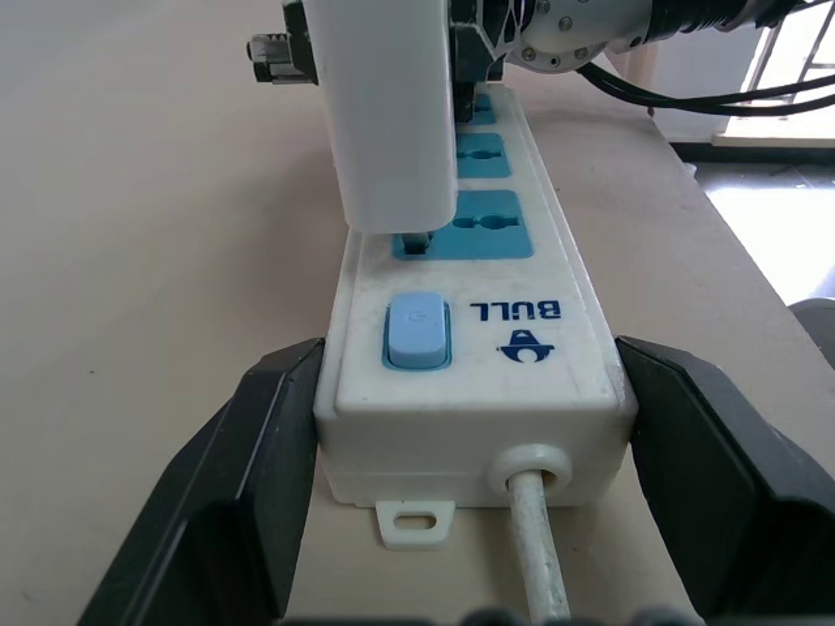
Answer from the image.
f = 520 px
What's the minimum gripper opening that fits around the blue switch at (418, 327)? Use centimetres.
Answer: 1.2
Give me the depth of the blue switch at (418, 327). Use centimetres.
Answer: 9.9
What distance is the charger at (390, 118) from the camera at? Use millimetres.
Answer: 88
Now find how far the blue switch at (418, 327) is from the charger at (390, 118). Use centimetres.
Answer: 3.8
